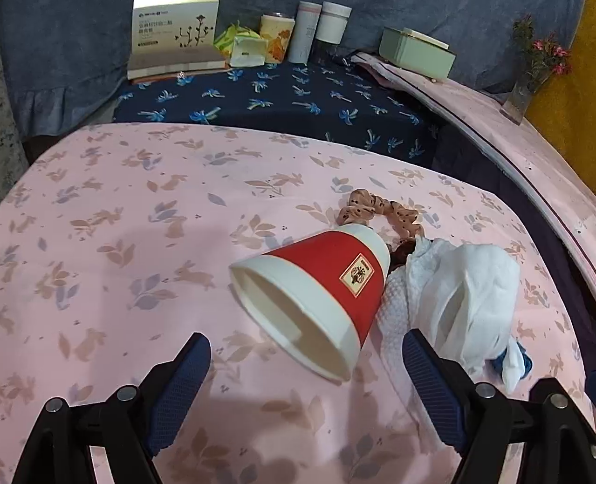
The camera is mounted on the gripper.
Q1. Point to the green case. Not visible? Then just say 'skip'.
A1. (415, 52)

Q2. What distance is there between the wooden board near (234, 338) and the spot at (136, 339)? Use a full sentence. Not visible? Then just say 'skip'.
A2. skip

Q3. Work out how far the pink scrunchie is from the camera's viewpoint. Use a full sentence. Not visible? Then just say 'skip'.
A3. Looking through the camera, the pink scrunchie is about 24.6 centimetres away.

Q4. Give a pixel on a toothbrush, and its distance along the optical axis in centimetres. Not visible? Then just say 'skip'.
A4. skip

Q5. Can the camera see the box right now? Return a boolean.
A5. True

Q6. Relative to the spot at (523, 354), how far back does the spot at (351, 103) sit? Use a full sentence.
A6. Measured from the camera, the spot at (351, 103) sits behind the spot at (523, 354) by 39.0 centimetres.

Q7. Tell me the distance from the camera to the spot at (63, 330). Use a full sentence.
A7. The camera sees the spot at (63, 330) at a depth of 13.3 centimetres.

